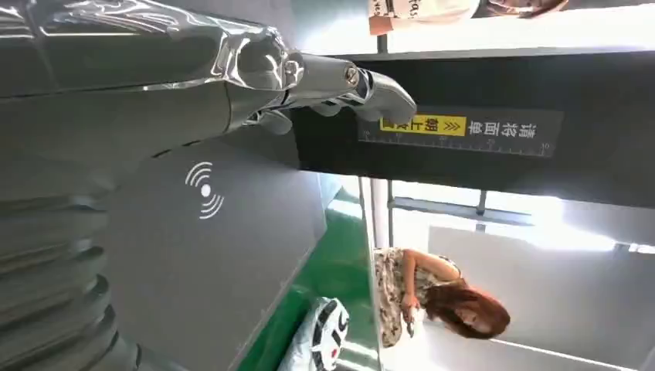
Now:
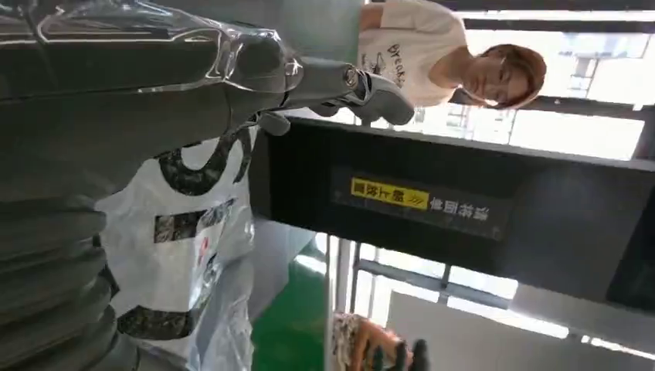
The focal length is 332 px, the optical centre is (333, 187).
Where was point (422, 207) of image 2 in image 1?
[460, 133]
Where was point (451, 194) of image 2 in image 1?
[490, 114]
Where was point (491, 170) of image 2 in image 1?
[535, 80]
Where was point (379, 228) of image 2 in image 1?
[414, 161]
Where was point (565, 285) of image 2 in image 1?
[625, 196]
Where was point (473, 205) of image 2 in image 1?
[516, 124]
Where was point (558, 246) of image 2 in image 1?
[617, 155]
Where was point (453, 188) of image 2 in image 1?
[492, 107]
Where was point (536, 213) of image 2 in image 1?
[590, 122]
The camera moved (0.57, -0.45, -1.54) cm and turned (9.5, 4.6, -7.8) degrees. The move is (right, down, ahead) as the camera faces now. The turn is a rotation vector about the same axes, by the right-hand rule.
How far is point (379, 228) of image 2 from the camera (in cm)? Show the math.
Same point in image 1: (414, 161)
Lens distortion: small
Without the rotation = (414, 161) rotated by (-9.5, -4.6, 7.8) degrees = (385, 225)
Shift in x = 385 - 379 = 6 px, too small to triangulate
Depth by eye ≈ 40.6 cm
